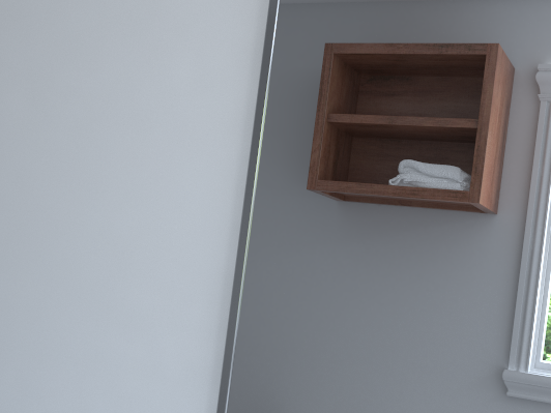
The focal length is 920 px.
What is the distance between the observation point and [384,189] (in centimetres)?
137

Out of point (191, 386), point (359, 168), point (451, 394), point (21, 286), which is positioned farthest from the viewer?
point (21, 286)

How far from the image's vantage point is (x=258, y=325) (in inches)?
56.0

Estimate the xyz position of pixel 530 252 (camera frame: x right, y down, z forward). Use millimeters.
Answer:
(346, 63, 1280)

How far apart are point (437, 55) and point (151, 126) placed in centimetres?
50

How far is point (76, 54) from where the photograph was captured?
5.41 feet

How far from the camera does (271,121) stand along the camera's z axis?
1.45 meters

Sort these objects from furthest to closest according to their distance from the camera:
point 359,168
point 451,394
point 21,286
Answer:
point 21,286, point 359,168, point 451,394

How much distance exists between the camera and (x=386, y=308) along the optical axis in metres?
1.35

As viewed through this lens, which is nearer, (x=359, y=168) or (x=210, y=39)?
(x=359, y=168)

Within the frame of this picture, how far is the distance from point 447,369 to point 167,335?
47 centimetres

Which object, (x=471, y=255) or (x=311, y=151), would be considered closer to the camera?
(x=471, y=255)

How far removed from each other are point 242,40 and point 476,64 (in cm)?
39

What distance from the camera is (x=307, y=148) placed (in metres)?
1.43

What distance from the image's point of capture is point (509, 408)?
1.27 meters

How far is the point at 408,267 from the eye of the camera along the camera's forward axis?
52.8 inches

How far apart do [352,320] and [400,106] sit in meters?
0.32

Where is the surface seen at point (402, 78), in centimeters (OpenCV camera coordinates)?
(19, -19, 138)

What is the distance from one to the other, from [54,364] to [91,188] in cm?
32

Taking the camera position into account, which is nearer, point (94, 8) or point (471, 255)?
point (471, 255)

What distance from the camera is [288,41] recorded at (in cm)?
146

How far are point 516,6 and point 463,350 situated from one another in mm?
486

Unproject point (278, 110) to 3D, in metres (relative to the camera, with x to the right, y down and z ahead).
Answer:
(0.00, -0.15, 1.45)
